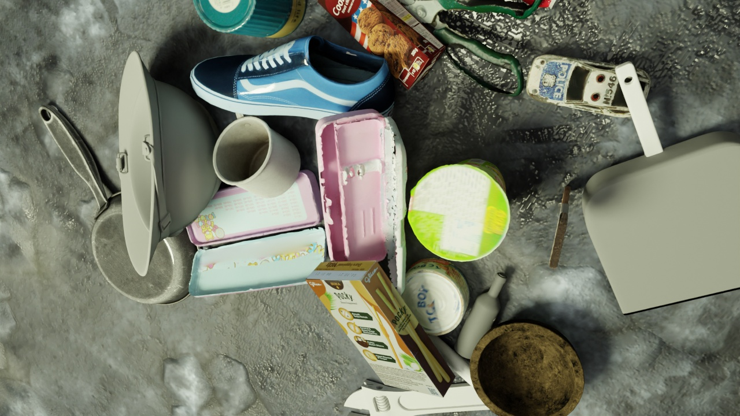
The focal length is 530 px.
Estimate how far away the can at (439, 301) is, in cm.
63.8
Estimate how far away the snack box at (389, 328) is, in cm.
62.7
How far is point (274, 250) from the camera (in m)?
0.679
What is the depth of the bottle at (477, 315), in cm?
62.7
